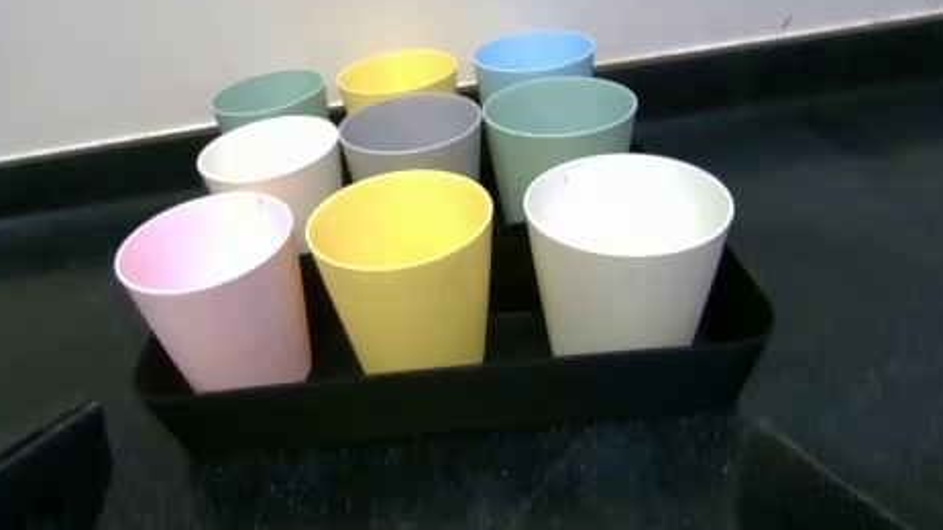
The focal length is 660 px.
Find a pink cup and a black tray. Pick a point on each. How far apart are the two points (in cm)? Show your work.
Pink cup: at (245, 335), depth ≈ 28.3 cm
Black tray: at (526, 388), depth ≈ 27.3 cm
Offset in the image plane ≈ 12.0 cm
Depth offset = 28.3 - 27.3 = 1.0 cm
Distance = √(offset in the image plane² + depth offset²) = √(12.0² + 1.0²) = 12.0 cm
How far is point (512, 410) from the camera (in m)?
0.280
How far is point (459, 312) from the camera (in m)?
0.274
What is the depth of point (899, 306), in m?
0.296
